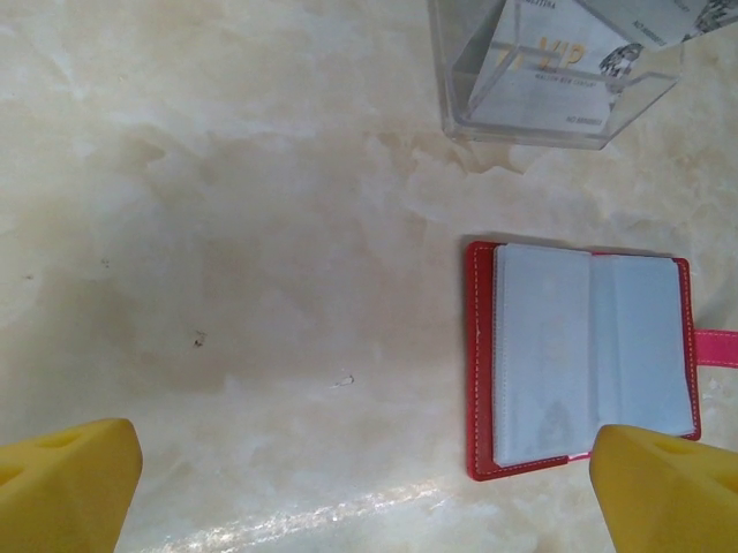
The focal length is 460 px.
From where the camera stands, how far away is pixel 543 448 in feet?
0.67

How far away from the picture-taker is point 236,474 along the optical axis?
15.7 cm

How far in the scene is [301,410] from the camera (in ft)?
0.55

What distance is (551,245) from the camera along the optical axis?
0.750 ft

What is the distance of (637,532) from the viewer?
0.08 metres

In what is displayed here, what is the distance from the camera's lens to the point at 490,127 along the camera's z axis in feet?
0.71

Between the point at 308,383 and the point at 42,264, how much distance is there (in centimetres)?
9.5

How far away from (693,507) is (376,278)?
0.13 metres

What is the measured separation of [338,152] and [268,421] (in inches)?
4.22

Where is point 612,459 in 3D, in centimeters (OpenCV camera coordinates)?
(4.9, 3.5, 8.7)

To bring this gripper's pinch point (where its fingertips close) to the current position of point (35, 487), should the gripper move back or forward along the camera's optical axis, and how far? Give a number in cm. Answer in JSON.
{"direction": "back", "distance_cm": 2.7}

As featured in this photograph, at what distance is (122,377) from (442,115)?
167 millimetres

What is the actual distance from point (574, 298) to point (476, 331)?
5.8 centimetres

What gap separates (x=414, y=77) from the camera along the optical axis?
202 millimetres

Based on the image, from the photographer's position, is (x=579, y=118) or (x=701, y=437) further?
(x=701, y=437)

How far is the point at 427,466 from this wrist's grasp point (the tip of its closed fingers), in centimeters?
10.7

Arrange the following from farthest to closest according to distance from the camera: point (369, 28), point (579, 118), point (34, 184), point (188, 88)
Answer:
1. point (579, 118)
2. point (369, 28)
3. point (188, 88)
4. point (34, 184)

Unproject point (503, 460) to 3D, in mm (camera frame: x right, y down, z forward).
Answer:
(61, 77, 194)

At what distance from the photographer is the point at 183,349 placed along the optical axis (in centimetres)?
15.3

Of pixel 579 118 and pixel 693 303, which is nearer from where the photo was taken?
pixel 579 118

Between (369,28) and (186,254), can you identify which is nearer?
(186,254)

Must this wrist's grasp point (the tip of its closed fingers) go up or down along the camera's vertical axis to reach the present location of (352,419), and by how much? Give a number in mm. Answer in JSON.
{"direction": "down", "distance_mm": 20}

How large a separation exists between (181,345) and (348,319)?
6.2 centimetres

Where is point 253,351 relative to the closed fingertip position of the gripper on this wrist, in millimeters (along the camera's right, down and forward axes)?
(-40, -9, 69)

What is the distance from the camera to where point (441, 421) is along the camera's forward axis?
7.58 inches

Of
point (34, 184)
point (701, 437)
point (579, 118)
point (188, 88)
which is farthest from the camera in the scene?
point (701, 437)

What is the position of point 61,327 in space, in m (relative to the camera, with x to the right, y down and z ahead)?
(-0.093, 0.015, 0.139)
